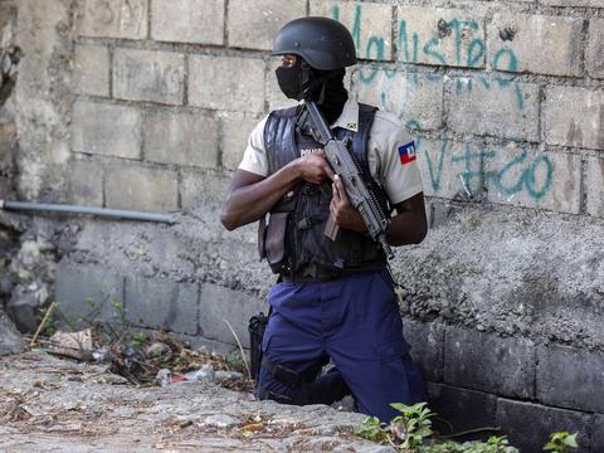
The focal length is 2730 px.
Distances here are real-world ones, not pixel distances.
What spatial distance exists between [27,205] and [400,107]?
3338 millimetres

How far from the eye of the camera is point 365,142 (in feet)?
34.5

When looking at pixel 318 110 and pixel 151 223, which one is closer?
pixel 318 110

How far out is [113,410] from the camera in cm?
1076

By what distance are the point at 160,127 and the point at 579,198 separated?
11.0 ft

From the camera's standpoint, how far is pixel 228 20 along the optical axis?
13569mm

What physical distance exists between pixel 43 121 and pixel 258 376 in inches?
166

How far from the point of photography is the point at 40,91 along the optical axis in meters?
15.0

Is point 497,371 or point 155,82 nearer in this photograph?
point 497,371

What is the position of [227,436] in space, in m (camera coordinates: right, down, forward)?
(-0.27, 0.76, 9.94)

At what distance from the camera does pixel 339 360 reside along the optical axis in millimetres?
10585

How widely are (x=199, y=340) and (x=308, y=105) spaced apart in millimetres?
3784

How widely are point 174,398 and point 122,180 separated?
3.59 meters

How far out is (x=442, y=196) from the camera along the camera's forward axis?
12307 millimetres

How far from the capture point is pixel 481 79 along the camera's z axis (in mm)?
11918

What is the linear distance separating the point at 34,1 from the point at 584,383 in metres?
4.75

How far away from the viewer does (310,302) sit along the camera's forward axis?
10640 millimetres

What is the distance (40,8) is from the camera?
1488 cm

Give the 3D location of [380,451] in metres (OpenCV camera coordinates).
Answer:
(0.27, 0.76, 9.23)

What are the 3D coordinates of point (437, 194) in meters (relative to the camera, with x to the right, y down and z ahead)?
(0.61, -0.15, 12.34)

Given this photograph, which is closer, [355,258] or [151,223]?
[355,258]
